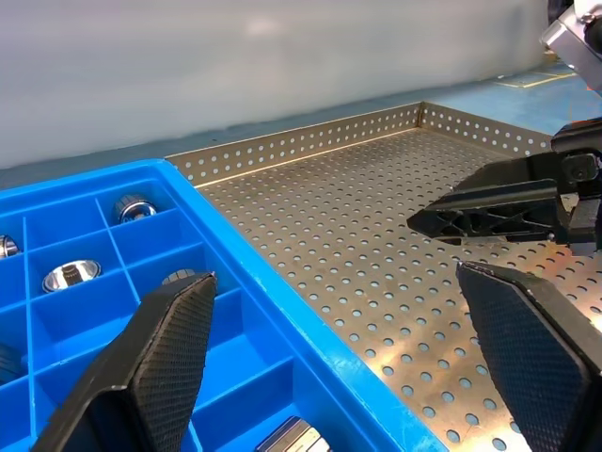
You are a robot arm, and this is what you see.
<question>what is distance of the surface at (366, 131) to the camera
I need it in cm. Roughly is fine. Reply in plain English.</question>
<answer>About 55 centimetres.</answer>
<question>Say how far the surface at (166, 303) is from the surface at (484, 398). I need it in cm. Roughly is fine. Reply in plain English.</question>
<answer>Straight line: 20 centimetres.</answer>
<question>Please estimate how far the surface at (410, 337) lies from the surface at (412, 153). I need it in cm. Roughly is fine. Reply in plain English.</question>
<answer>approx 33 centimetres</answer>
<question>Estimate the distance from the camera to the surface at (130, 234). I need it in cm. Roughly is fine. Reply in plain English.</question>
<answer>The depth is 28 centimetres.</answer>
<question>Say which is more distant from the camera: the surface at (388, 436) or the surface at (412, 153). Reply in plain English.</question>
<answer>Probably the surface at (412, 153).</answer>
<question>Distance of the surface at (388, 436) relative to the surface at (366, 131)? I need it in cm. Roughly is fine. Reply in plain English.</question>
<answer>approx 49 centimetres</answer>
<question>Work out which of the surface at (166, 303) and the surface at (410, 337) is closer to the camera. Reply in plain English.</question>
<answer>That would be the surface at (166, 303).</answer>
